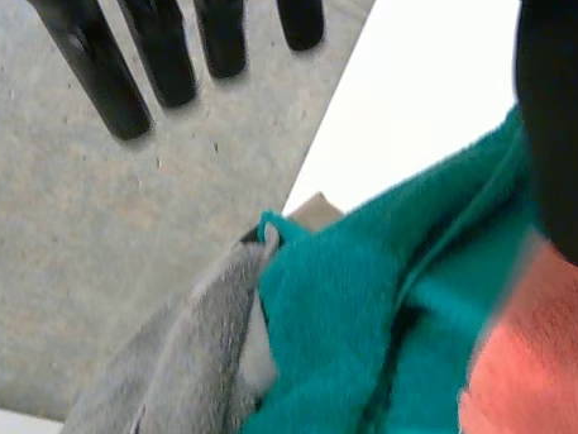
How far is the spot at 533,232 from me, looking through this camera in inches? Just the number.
7.4
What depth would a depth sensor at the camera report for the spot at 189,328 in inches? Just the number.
10.8
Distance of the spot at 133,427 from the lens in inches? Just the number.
10.1
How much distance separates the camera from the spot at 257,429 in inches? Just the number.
9.4
